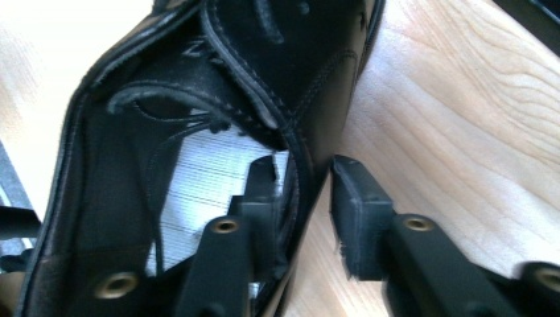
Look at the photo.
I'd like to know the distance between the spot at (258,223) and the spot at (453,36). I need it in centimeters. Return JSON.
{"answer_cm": 15.9}

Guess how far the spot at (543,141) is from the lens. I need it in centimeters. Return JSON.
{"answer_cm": 14.6}

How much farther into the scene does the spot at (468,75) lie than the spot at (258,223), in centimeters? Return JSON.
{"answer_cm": 8.2}

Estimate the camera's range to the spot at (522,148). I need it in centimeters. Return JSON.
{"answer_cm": 14.7}

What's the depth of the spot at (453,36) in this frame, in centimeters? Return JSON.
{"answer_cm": 16.0}

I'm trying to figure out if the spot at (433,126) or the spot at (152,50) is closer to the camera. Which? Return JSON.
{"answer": "spot at (152,50)"}

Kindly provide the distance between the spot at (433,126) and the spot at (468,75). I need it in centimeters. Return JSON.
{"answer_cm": 3.4}

